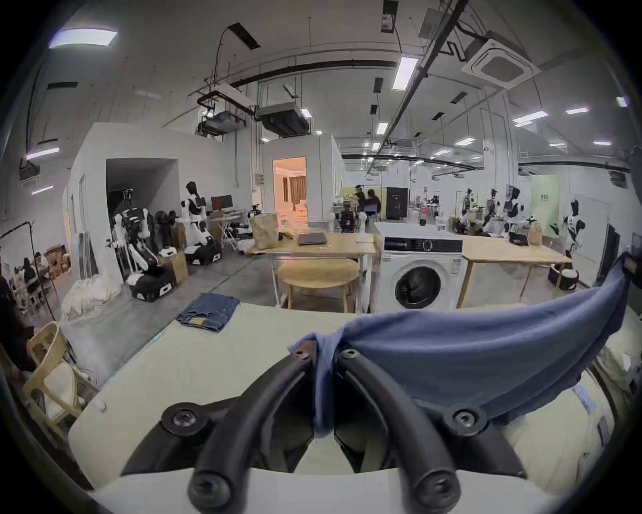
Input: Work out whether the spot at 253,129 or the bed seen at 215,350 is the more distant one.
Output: The spot at 253,129.
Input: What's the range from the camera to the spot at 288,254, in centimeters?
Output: Approximately 134.6cm.
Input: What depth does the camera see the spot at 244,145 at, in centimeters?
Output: Approximately 494.5cm.
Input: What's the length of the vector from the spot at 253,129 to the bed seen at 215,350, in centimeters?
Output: Approximately 637.5cm.
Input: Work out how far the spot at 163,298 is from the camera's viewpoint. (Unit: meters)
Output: Approximately 1.939m.
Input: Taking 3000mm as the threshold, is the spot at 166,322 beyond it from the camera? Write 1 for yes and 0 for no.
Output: 0
